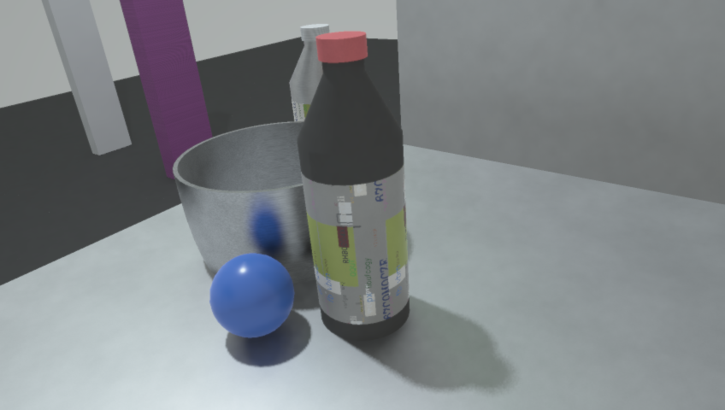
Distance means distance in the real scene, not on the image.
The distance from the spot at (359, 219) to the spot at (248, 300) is 9.5 centimetres.
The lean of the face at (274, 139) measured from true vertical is 0°.
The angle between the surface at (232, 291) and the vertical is 40°.
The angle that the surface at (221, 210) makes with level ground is 89°.
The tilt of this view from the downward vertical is 63°.
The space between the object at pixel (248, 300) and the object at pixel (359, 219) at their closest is 1.7 centimetres.
